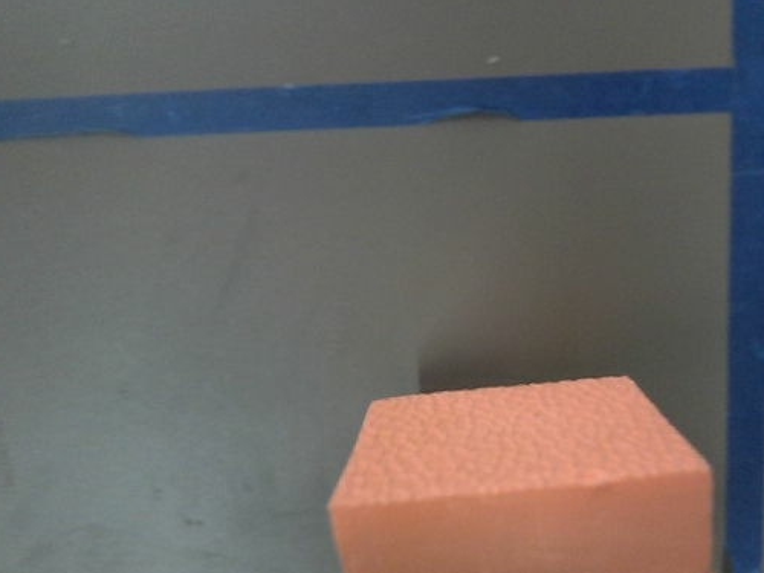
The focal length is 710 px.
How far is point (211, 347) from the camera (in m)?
0.177
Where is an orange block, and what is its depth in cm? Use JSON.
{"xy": [523, 527], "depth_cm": 11.5}
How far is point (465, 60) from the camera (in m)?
0.162
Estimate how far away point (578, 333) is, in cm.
17.4
